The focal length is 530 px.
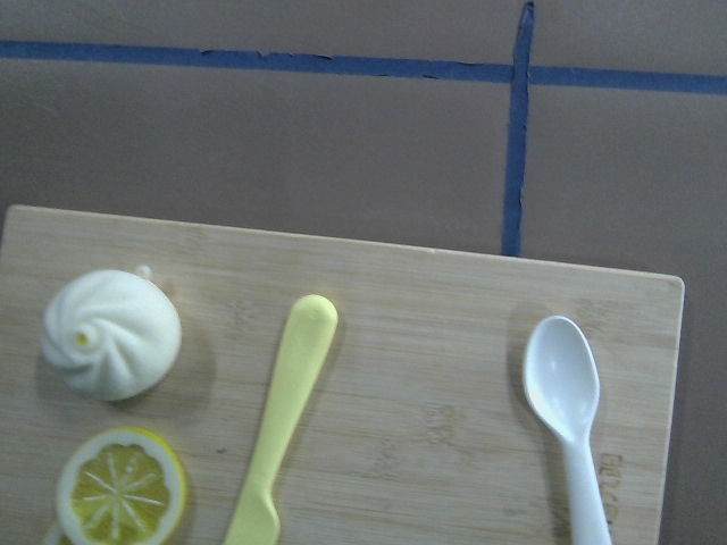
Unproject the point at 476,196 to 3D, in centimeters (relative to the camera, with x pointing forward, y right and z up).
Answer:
(26.9, 5.7, 4.0)

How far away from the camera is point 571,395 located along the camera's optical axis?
248mm

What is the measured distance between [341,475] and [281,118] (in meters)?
0.18

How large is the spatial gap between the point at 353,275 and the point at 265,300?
0.147 ft

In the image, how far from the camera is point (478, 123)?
270 millimetres

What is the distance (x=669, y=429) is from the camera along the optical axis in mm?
254

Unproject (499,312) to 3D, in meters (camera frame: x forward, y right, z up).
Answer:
(0.259, 0.066, -0.018)

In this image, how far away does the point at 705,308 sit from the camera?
0.26 meters

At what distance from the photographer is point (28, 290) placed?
255 mm

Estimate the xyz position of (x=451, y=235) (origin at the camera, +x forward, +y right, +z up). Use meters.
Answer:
(0.268, 0.044, 0.020)

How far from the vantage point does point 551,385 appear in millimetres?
249

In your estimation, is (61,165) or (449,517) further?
(61,165)

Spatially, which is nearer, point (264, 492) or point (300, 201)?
point (264, 492)

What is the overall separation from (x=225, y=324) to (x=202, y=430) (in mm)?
51

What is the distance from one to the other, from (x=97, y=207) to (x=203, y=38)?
104 mm

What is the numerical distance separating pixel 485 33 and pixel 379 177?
0.09m

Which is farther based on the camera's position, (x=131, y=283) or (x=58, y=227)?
(x=58, y=227)

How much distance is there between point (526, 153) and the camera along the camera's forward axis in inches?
10.62

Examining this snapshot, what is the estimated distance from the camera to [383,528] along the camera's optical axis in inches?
9.93

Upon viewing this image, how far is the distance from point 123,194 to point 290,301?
104mm

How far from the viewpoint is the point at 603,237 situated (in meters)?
0.27
